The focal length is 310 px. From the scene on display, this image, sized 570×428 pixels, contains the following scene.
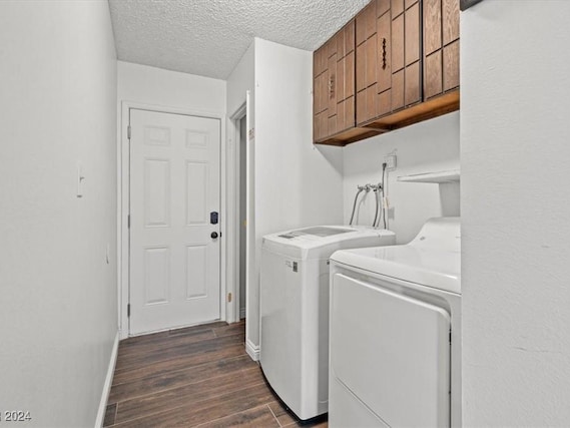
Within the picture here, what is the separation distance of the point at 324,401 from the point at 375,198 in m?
1.37

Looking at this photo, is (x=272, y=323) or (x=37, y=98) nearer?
(x=37, y=98)

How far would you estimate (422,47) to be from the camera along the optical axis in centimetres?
151

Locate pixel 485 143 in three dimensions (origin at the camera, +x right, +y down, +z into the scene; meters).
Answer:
(0.35, -0.12, 0.53)

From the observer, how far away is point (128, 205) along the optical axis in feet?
9.33

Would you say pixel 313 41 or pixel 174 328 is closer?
pixel 313 41

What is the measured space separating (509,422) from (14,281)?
92cm

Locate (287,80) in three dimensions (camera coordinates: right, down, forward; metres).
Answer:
(0.02, -1.06, 2.49)

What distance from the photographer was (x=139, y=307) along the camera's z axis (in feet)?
9.43

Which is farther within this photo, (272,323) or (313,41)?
(313,41)

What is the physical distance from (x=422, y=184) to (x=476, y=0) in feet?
4.84

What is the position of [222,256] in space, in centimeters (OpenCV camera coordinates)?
(-62, 42, 314)

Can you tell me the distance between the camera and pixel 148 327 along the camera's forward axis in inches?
114

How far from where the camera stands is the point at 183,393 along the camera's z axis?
193 cm

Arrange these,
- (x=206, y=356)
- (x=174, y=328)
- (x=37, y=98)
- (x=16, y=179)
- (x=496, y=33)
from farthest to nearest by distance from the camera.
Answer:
(x=174, y=328) > (x=206, y=356) > (x=37, y=98) > (x=16, y=179) > (x=496, y=33)

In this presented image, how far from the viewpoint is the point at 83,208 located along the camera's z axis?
4.16 feet

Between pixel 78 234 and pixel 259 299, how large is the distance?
4.54 ft

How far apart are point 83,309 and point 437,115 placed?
77.9 inches

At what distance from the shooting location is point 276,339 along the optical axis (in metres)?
1.86

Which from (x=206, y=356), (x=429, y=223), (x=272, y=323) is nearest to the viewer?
(x=429, y=223)

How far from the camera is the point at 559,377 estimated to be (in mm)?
430

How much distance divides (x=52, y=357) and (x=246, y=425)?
1168 mm

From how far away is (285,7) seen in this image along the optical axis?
2.02 metres
